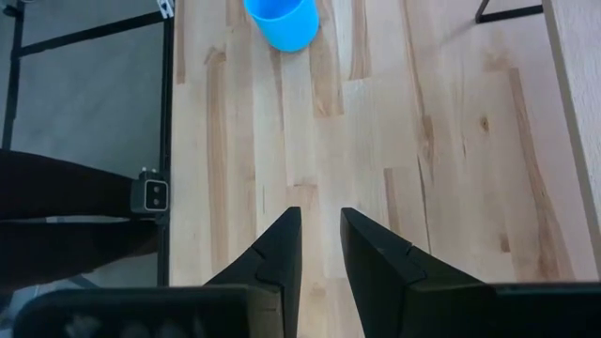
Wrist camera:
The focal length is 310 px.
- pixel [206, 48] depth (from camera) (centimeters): 50
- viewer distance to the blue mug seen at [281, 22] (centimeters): 38
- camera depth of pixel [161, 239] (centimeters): 47
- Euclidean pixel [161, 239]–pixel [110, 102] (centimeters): 111
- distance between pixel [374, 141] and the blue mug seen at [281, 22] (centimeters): 19
